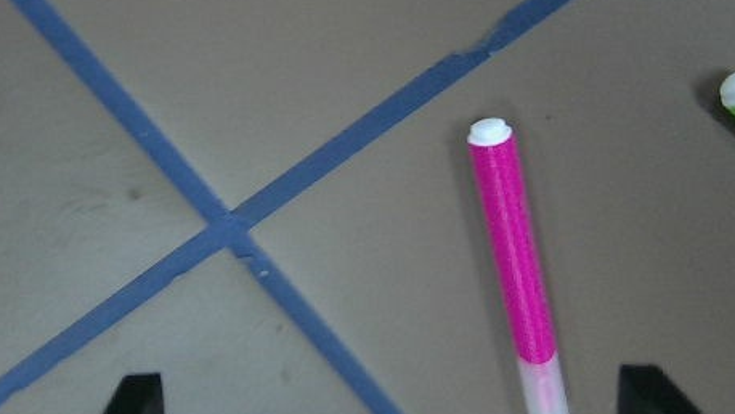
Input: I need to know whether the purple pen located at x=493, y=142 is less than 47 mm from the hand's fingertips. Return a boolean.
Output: False
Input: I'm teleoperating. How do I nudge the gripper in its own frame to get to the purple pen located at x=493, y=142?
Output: Right by 44 mm, up by 38 mm, forward by 102 mm
